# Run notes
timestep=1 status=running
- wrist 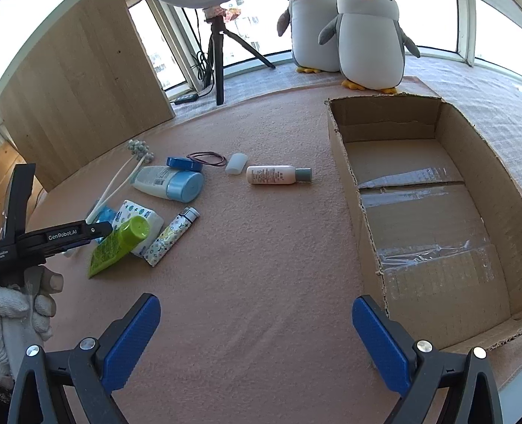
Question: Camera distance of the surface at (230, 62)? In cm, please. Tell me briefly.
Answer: It's about 52.4 cm away.

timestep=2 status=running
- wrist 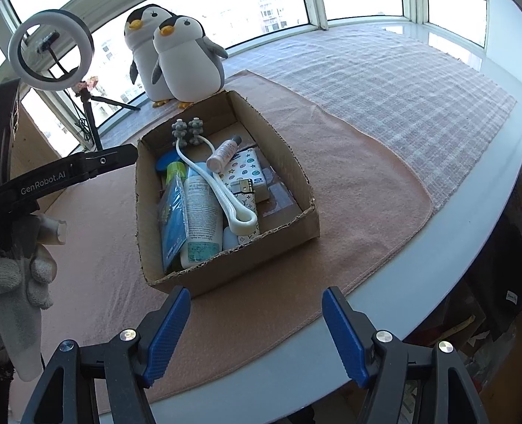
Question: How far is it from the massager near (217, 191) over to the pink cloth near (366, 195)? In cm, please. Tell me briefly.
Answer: My estimate is 16.4 cm.

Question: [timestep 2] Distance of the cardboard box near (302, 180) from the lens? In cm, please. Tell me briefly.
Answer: Depth: 20.5 cm.

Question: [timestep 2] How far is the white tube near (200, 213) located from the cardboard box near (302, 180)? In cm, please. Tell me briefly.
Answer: 10.6 cm

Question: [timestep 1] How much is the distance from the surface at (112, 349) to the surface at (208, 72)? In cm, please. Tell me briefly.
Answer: That's roughly 56.2 cm.

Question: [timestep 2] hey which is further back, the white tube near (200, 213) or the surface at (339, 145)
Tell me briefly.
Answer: The more distant is the surface at (339, 145).

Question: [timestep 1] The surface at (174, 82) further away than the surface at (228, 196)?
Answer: Yes.

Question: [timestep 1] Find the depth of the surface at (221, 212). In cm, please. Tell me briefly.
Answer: Around 25.6 cm.

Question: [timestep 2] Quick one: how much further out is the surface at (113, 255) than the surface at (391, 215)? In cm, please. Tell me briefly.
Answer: I'd say 6.8 cm.

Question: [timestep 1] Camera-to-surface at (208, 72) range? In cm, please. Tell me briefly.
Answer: Around 46.4 cm.

